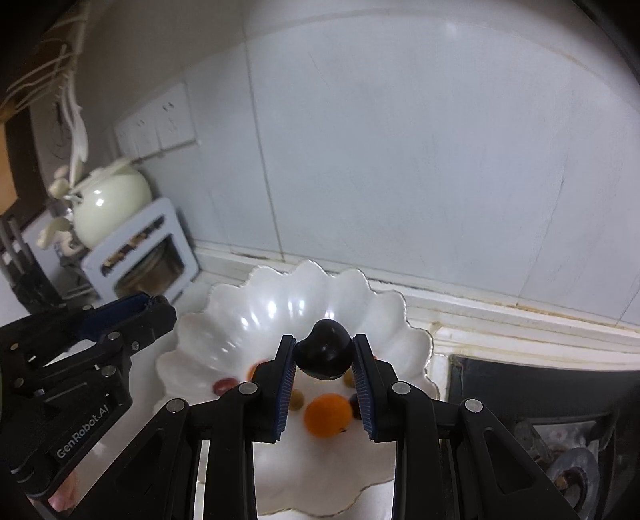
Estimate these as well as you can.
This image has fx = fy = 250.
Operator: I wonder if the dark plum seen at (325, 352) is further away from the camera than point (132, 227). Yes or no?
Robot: no
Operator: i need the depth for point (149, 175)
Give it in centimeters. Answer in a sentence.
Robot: From where the picture was taken, point (149, 175) is about 35 centimeters away.
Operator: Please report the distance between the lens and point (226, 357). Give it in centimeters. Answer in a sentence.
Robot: The distance from the camera to point (226, 357) is 28 centimeters.
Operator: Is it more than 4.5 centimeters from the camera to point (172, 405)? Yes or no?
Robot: yes
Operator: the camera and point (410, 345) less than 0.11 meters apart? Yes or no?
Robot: no
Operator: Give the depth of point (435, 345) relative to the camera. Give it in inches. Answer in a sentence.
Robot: The camera sees point (435, 345) at a depth of 11 inches.
